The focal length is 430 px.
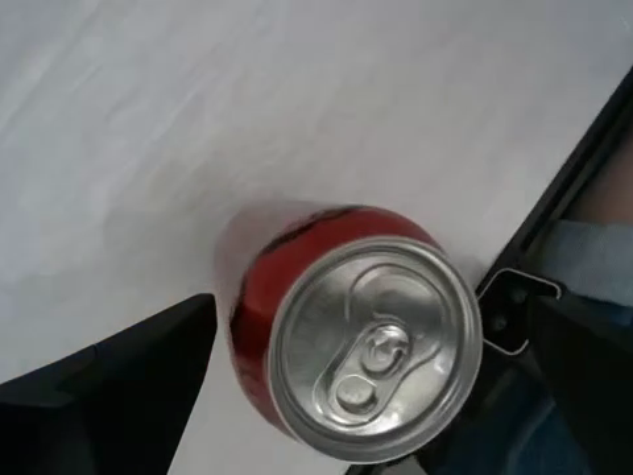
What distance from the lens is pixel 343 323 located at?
11.0cm

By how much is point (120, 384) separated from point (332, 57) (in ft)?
0.63

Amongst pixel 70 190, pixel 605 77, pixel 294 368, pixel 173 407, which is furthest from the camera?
pixel 605 77

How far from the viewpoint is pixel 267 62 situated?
0.692 feet

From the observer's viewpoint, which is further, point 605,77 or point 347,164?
point 605,77

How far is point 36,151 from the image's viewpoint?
0.20 m

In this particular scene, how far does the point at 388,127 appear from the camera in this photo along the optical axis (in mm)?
229

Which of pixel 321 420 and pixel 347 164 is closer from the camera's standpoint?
pixel 321 420

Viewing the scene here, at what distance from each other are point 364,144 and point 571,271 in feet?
0.52

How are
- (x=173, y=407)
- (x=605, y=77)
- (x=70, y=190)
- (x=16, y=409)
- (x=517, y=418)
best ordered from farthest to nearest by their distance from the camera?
(x=605, y=77) > (x=517, y=418) > (x=70, y=190) > (x=173, y=407) > (x=16, y=409)

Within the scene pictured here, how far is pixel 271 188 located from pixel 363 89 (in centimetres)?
7.1

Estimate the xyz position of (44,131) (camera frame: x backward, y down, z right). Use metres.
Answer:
(-0.199, -0.050, -0.128)

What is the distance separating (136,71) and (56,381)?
0.18 m

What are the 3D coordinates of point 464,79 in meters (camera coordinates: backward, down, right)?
(-0.239, -0.088, 0.083)

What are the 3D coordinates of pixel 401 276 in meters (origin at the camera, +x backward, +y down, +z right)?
(-0.112, 0.010, 0.022)

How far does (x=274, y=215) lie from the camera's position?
0.22 m

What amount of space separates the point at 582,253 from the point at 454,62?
5.66 inches

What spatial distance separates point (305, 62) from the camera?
0.21 m

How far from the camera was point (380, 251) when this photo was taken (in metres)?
0.11

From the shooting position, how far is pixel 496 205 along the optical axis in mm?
257

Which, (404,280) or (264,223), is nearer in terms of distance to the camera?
(404,280)

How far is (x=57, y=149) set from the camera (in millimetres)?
202
